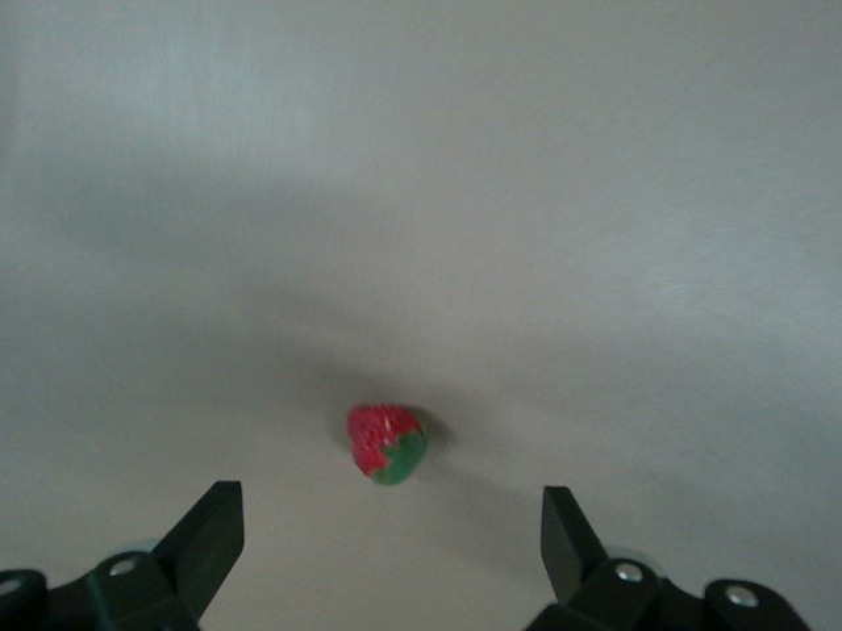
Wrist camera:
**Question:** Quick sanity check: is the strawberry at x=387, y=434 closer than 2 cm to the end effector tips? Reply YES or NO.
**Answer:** NO

